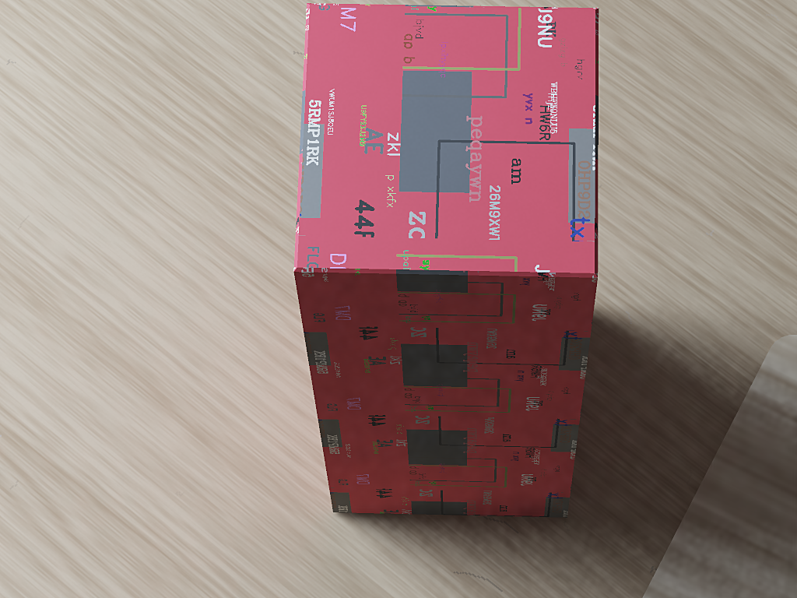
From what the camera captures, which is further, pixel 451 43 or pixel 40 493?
pixel 40 493

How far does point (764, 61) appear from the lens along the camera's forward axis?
843 millimetres

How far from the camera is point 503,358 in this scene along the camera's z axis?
0.660 m

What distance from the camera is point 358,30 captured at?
631 millimetres

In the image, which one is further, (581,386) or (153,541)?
(153,541)

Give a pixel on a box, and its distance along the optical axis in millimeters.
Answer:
[448, 251], 610 millimeters

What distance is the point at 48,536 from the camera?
79.2 cm

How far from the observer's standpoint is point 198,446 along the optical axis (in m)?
0.801

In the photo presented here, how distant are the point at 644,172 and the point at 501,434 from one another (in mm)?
146

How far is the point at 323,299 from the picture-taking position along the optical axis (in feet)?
2.052

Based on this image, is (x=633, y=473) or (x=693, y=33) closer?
(x=633, y=473)

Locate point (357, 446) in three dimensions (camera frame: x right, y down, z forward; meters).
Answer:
(-0.011, 0.041, 0.731)

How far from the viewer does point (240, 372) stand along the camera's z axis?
0.809 m

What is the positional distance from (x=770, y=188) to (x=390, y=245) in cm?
24.8

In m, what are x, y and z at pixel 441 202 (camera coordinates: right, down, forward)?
(0.010, -0.022, 0.614)

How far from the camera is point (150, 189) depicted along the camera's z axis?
0.832m

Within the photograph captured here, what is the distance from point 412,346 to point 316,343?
0.024 m

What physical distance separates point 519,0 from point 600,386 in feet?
0.442
